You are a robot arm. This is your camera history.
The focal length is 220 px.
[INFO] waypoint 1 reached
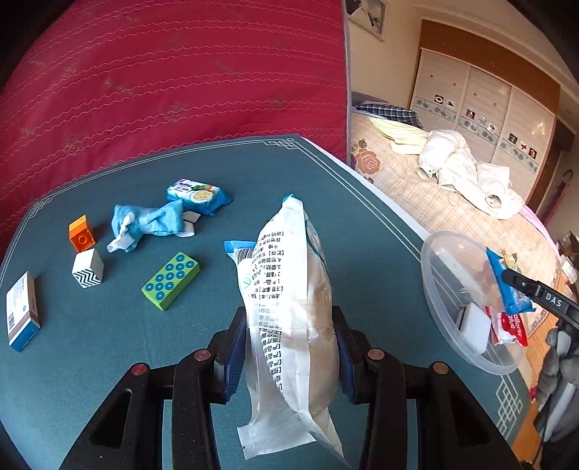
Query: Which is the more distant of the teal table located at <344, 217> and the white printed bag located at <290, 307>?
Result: the teal table
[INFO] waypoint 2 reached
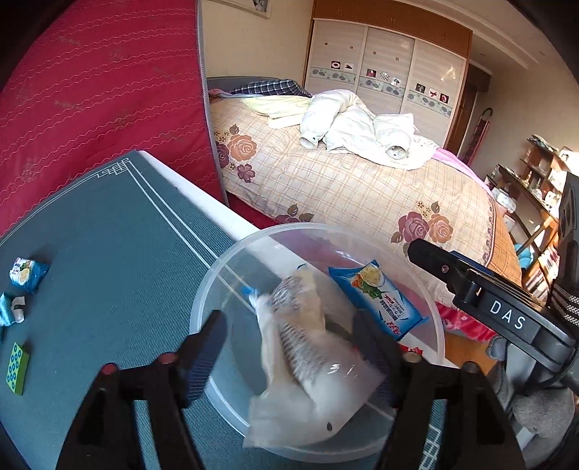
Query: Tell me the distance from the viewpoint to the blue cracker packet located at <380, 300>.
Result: 0.202 m
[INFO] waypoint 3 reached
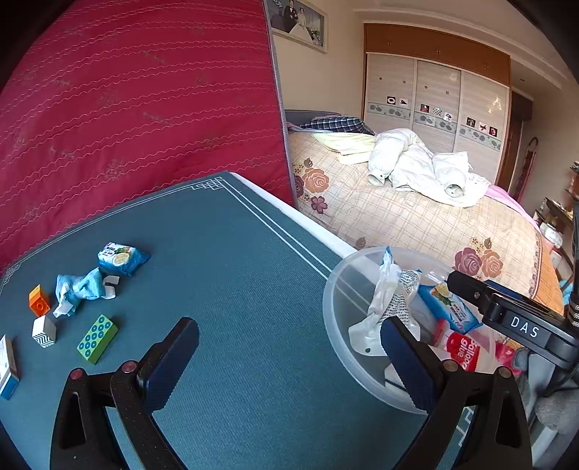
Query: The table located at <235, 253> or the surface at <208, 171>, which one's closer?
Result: the table located at <235, 253>
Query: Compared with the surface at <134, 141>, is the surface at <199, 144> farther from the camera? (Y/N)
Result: Y
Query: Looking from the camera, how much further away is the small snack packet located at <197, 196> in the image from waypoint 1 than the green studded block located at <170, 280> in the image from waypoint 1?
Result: 0.083 m
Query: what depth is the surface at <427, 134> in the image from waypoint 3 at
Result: 2.502 m
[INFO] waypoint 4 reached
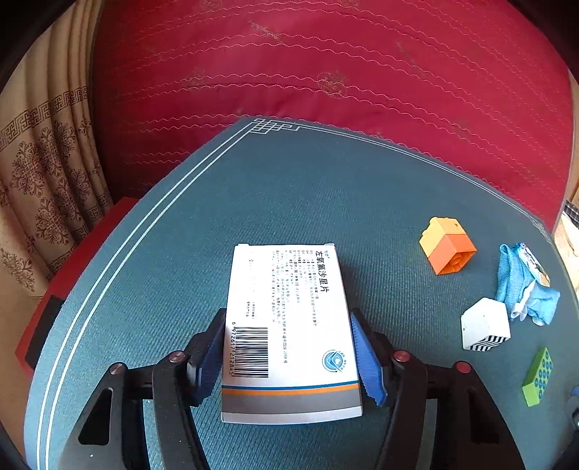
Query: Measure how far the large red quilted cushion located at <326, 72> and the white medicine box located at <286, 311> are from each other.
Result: 0.468 m
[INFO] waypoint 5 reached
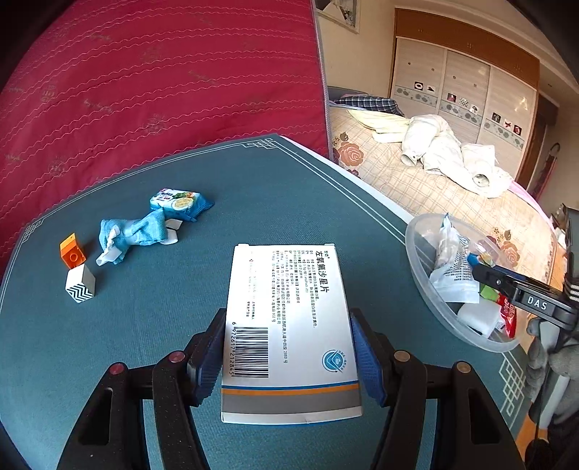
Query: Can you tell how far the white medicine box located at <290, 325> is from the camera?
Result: 0.105 m
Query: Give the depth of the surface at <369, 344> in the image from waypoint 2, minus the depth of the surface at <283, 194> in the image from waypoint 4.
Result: -0.121 m
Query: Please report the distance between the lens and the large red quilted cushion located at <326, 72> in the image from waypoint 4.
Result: 0.340 m
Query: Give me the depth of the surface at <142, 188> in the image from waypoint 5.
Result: 0.342 m
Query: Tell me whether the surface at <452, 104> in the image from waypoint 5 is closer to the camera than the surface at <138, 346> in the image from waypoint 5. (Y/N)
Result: N
